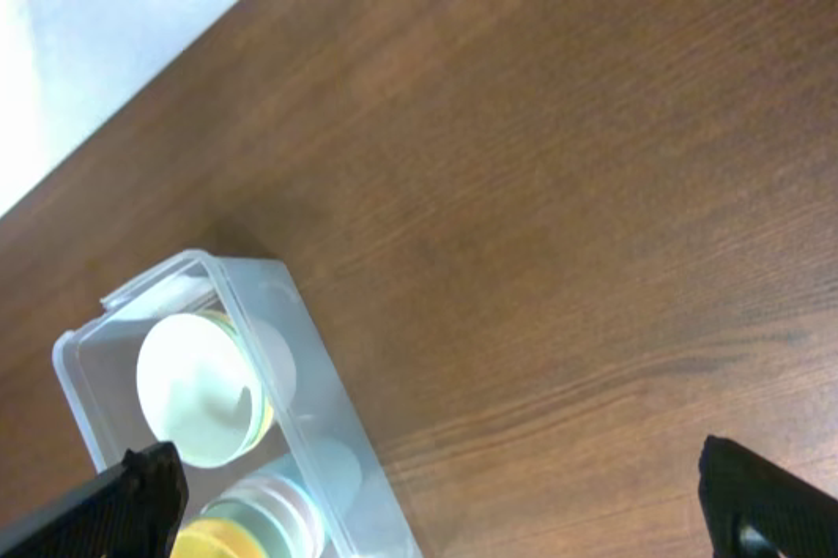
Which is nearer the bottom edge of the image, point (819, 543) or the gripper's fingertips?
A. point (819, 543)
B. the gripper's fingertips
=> A
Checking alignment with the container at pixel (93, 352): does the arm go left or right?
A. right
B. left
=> B
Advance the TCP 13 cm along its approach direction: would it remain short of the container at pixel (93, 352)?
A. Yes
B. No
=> A
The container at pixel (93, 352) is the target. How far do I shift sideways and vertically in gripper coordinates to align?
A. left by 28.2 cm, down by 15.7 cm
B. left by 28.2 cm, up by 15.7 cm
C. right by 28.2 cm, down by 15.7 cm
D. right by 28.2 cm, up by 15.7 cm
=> A
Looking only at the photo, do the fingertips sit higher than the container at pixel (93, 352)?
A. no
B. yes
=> A
